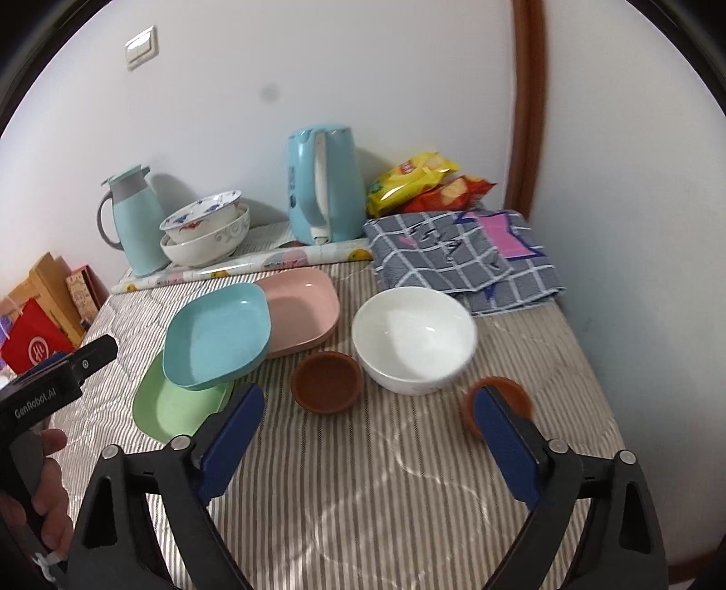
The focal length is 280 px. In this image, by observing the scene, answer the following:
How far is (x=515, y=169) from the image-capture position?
1.694 ft

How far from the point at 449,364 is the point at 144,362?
0.428 m

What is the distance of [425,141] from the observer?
502 millimetres

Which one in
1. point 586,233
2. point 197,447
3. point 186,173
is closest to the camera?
point 197,447

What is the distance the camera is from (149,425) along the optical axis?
239 mm

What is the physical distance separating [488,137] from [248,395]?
650 mm

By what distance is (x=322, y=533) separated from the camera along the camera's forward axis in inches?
7.26

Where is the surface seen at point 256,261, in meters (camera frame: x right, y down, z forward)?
(-0.187, -0.081, 0.435)

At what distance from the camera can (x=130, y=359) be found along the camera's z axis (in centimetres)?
32.5

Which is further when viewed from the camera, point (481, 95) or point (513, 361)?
point (481, 95)

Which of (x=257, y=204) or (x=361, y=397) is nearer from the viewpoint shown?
(x=361, y=397)

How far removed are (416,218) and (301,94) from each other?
1.128 feet

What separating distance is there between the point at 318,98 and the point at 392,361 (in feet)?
1.631

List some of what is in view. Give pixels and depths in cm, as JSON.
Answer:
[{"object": "green plate", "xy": [177, 404], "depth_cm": 27.3}, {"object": "blue kettle", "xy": [324, 185], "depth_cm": 40.4}, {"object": "light-blue thermos jug", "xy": [135, 218], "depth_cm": 40.4}, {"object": "checked cloth", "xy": [462, 254], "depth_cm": 38.7}, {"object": "pink plate", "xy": [302, 311], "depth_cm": 38.0}, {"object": "white bowl", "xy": [414, 338], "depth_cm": 31.2}]

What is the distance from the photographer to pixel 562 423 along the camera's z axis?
9.25 inches

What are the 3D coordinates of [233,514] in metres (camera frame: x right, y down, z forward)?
(-0.129, 0.196, 0.191)

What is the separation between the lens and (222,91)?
14.75 inches

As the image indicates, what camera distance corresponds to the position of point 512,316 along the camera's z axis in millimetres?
351
